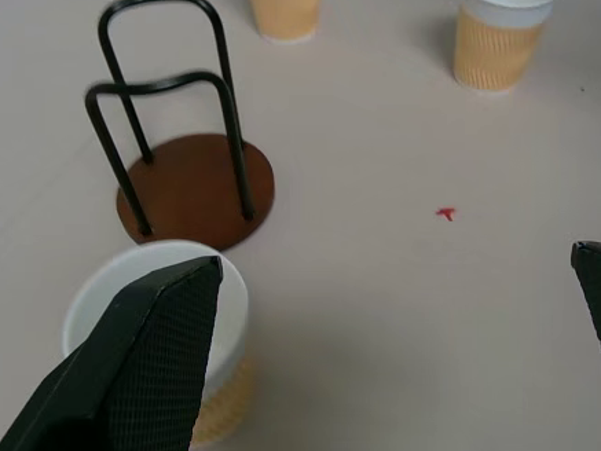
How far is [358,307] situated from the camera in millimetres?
302

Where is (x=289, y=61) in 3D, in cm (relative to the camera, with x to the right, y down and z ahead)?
(-0.9, -13.4, 43.8)

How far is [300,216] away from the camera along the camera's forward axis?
0.341 meters

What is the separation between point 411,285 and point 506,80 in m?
0.195

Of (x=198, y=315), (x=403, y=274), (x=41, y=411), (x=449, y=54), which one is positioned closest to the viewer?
(x=41, y=411)

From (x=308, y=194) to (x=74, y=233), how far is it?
0.483ft

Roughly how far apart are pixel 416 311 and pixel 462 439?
0.229ft

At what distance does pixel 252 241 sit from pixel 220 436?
0.115 m

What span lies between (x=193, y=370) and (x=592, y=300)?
7.2 cm

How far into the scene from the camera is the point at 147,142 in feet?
1.260

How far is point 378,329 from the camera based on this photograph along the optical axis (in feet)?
0.960

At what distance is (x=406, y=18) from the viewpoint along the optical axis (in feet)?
1.522

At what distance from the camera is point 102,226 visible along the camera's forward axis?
1.132ft

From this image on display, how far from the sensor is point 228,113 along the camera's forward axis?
0.298 meters

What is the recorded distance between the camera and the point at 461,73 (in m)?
0.408

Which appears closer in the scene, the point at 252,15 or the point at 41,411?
the point at 41,411

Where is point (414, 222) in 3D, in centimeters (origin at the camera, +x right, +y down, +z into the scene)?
(7.1, -0.2, 33.5)

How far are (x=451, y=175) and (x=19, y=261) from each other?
27.6cm

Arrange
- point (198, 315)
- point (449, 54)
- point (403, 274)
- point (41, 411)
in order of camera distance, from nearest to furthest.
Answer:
point (41, 411)
point (198, 315)
point (403, 274)
point (449, 54)

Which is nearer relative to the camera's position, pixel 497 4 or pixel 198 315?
pixel 198 315

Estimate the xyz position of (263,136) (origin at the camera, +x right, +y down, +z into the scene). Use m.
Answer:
(-0.026, -0.063, 0.385)

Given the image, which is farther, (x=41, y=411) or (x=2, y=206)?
(x=2, y=206)

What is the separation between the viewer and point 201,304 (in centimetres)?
9.6
